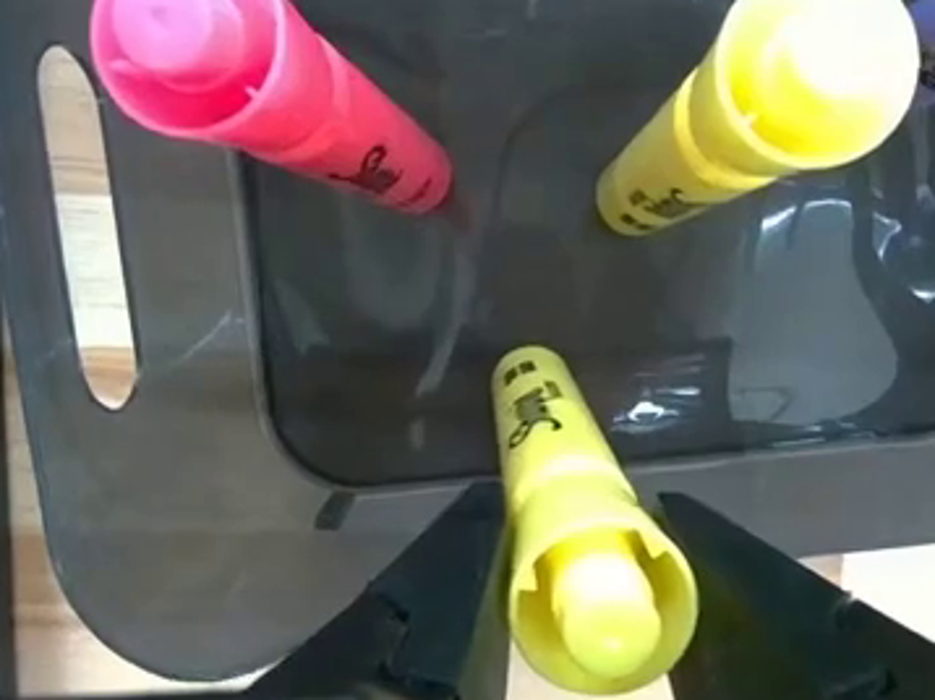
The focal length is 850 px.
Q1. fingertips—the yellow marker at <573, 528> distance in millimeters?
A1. 24

